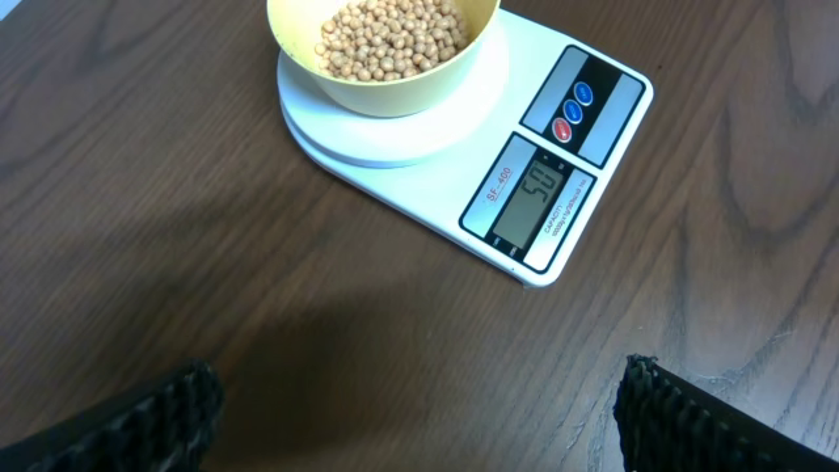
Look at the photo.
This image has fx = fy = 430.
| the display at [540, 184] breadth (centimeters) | 2.0 |
